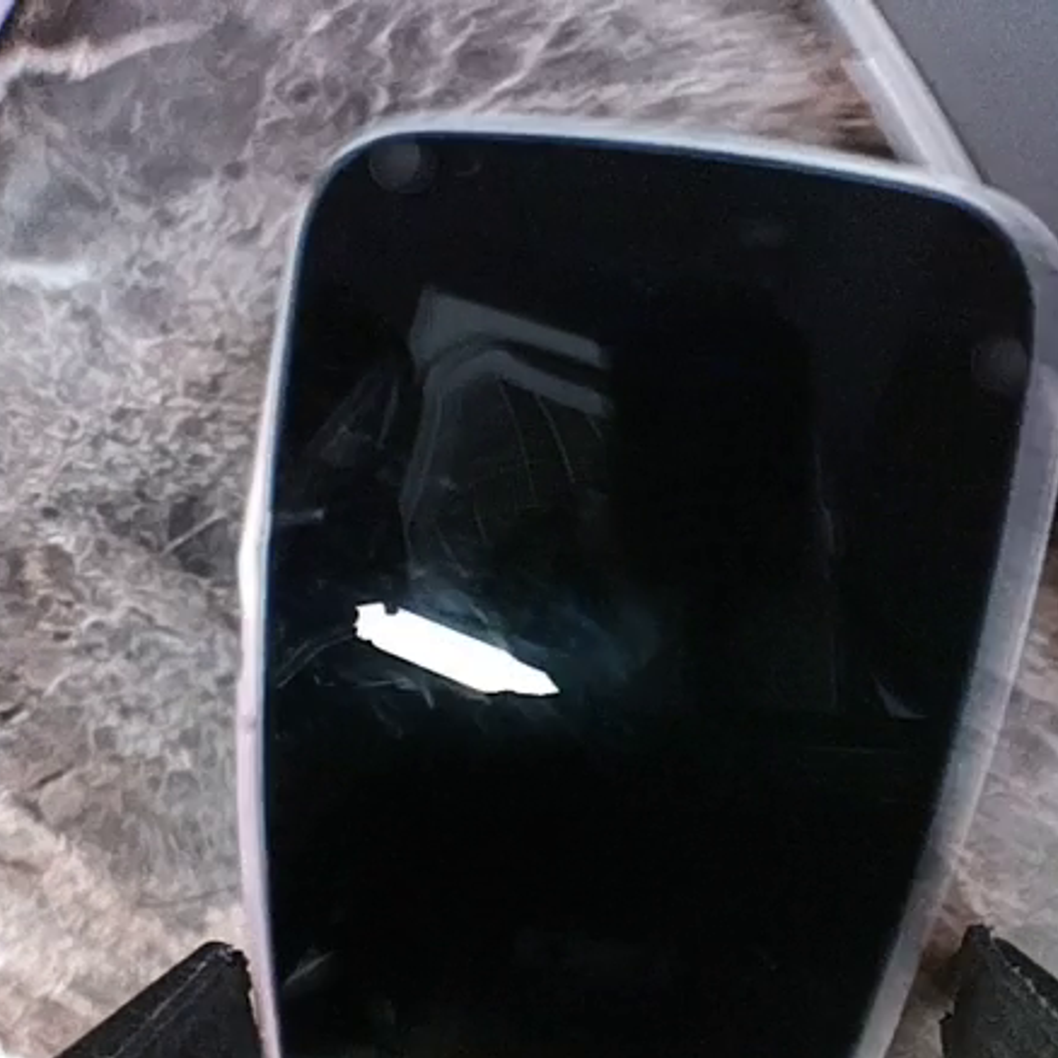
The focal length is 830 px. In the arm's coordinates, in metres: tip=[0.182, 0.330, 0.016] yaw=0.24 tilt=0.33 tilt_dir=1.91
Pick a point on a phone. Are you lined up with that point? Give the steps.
Phone: at (663, 436)
Spot straight below the gripper: (604, 1001)
Gap right in the picture: about 0.006 m
Gap up in the picture: about 0.066 m
Picture right, in the arm's axes = (cos(yaw), sin(yaw)) = (cos(0.24), sin(0.24)) = (0.971, 0.238)
Picture up, in the arm's axes = (-sin(yaw), cos(yaw)) = (-0.238, 0.971)
Move = gap right * picture right + gap up * picture up = 0.006 * (0.971, 0.238) + 0.066 * (-0.238, 0.971) = (-0.010, 0.066) m
Goal = tip + move = (0.182, 0.330) + (-0.010, 0.066) = (0.172, 0.396) m
Distance to move = sqrt((-0.010)^2 + 0.066^2) = 0.067 m
Lined up (within 0.02 m)? 0.067 >= 0.02, so no
